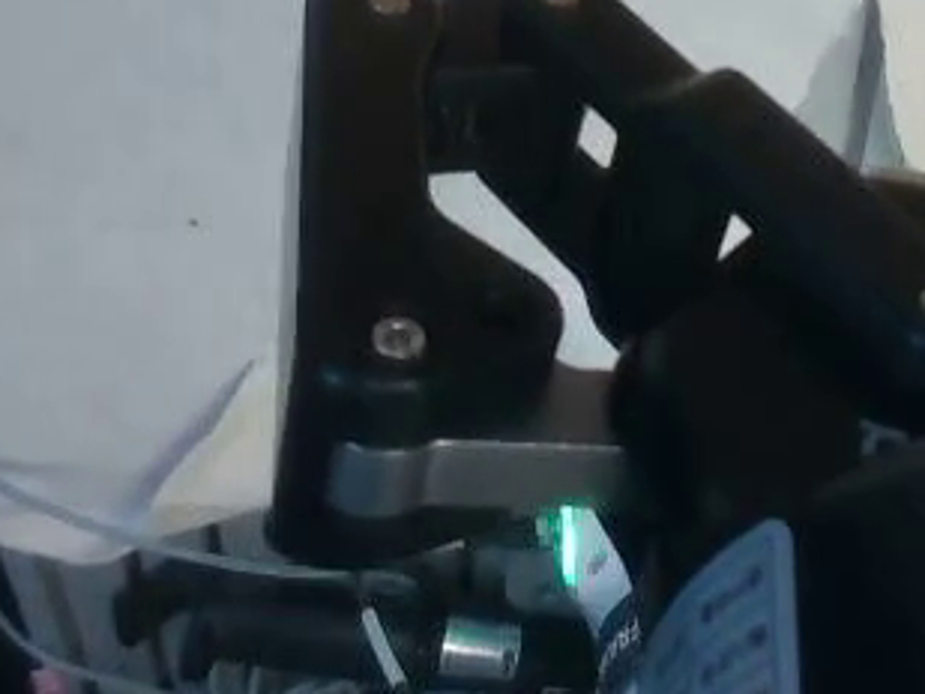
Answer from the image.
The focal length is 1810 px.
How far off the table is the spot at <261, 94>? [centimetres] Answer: 0.0cm.
